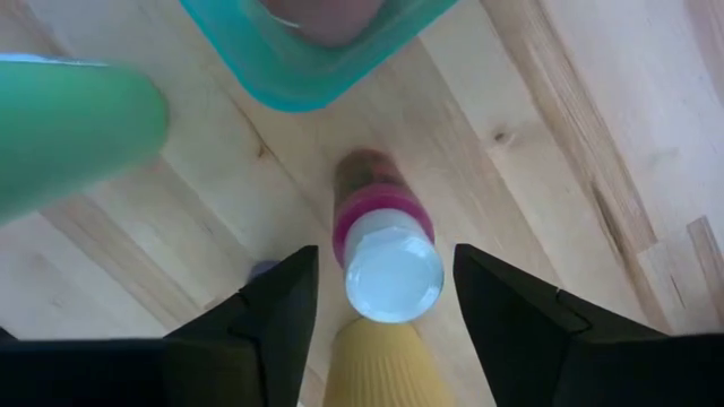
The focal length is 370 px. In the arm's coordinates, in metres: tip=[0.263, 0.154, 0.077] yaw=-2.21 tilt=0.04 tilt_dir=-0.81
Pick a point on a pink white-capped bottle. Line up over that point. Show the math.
Pink white-capped bottle: at (382, 244)
Spot straight below the gripper: (395, 263)
Error right in the image ≈ -0.005 m
Error up in the image ≈ 0.011 m
Image right, in the arm's axes = (cos(yaw), sin(yaw)) = (cos(-2.21), sin(-2.21)) = (-0.597, -0.803)
Image up, in the arm's axes = (-sin(yaw), cos(yaw)) = (0.803, -0.597)
Move = error right * image right + error up * image up = -0.005 * (-0.597, -0.803) + 0.011 * (0.803, -0.597) = (0.012, -0.003) m
Target = tip + move = (0.263, 0.154) + (0.012, -0.003) = (0.275, 0.151) m
Length of the move = sqrt(0.012^2 + (-0.003)^2) = 0.012 m
Lined up already (within 0.02 m)? 0.012 < 0.02, so yes
